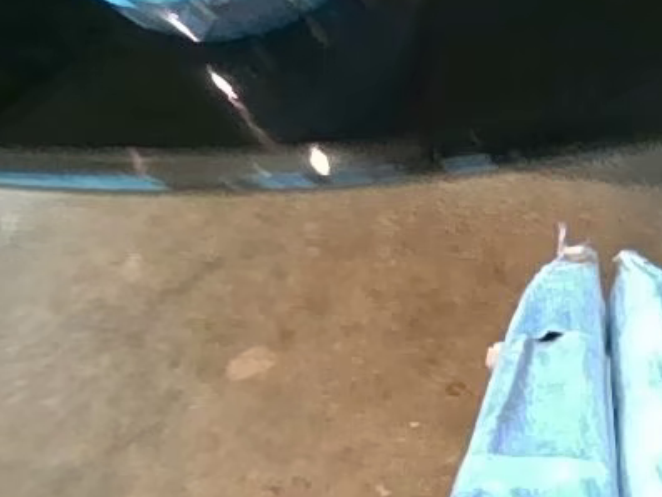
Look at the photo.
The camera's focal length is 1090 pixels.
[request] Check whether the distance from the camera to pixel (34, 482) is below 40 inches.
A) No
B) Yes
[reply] B
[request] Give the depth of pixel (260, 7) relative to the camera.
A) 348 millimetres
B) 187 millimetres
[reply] B
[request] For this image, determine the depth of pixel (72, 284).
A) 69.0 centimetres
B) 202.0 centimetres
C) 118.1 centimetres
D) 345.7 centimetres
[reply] A
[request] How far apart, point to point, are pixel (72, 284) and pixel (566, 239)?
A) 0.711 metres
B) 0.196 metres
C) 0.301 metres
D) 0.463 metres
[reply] C
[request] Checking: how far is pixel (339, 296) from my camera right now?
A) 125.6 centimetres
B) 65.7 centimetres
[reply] B
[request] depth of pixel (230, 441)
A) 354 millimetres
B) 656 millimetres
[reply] B
